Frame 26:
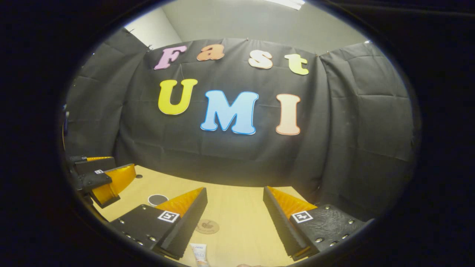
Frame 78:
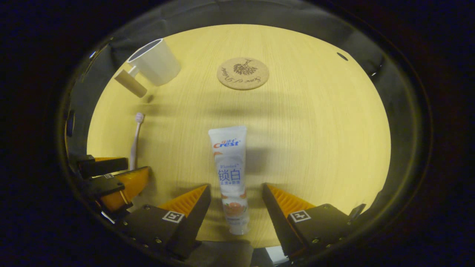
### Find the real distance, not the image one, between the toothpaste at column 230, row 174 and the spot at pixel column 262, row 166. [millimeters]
about 46mm

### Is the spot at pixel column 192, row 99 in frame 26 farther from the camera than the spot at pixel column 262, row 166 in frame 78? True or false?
true

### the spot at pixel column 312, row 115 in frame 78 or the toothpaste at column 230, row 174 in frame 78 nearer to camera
the toothpaste at column 230, row 174 in frame 78

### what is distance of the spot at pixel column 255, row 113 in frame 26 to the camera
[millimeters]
about 737mm

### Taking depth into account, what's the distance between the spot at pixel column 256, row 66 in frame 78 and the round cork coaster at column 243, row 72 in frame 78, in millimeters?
about 34mm

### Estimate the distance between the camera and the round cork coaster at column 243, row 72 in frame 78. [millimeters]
about 185mm

